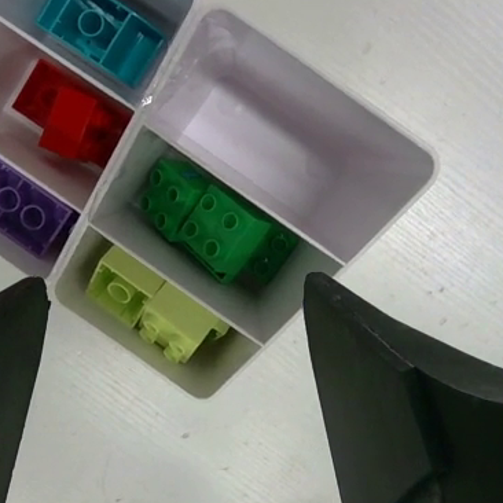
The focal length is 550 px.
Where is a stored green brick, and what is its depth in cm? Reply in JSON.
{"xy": [177, 323], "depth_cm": 26.0}
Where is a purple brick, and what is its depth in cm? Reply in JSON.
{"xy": [36, 220], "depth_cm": 28.4}
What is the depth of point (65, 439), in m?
0.344
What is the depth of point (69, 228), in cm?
28.8
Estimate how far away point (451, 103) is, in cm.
29.9
